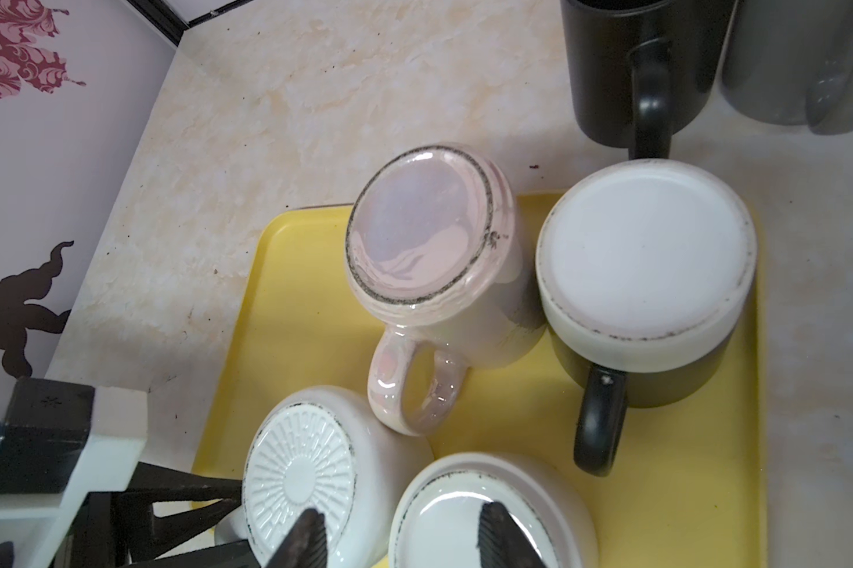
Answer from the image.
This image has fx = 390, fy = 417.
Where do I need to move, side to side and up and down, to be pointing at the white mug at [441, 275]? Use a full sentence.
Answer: Getting the TCP in line with the white mug at [441, 275] takes 19 mm right and 25 mm up.
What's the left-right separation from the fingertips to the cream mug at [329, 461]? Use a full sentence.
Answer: The arm's lateral step to align the jaws with the cream mug at [329, 461] is 33 mm left.
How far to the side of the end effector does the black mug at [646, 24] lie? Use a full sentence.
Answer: Taken left-right from the claw, the black mug at [646, 24] is located 118 mm right.
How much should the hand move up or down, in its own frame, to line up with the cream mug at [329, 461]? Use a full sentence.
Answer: The up/down move of the end effector in its own frame that lines it up with the cream mug at [329, 461] is 65 mm down.
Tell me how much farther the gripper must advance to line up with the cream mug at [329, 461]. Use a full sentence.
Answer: The approach depth from the fingertips to the cream mug at [329, 461] is about 78 mm.
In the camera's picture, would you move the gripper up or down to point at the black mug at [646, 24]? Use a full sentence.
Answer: In the wrist camera image, pointing straight at the black mug at [646, 24] requires the gripper to move up.
